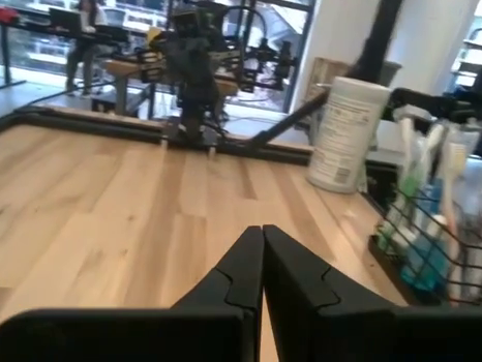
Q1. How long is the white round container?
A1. about 21.2 cm

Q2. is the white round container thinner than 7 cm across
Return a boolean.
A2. false

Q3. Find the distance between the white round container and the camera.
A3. about 60.1 cm

